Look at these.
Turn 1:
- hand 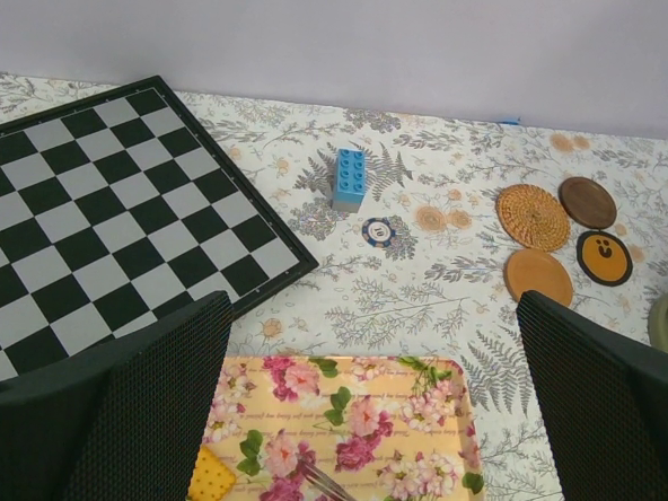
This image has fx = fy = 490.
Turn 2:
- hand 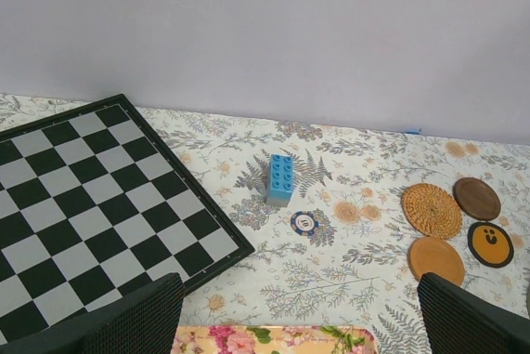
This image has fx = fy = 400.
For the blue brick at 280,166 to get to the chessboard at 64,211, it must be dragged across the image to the left.
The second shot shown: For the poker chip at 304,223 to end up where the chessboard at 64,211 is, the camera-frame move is 282 mm to the left, 13 mm up and 105 mm back.
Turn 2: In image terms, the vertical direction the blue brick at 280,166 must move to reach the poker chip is down.
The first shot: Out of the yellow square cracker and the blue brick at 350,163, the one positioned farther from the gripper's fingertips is the blue brick.
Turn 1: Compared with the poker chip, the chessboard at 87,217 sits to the left in the photo.
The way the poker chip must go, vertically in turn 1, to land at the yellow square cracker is down.
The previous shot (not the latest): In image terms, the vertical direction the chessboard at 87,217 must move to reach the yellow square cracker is down.
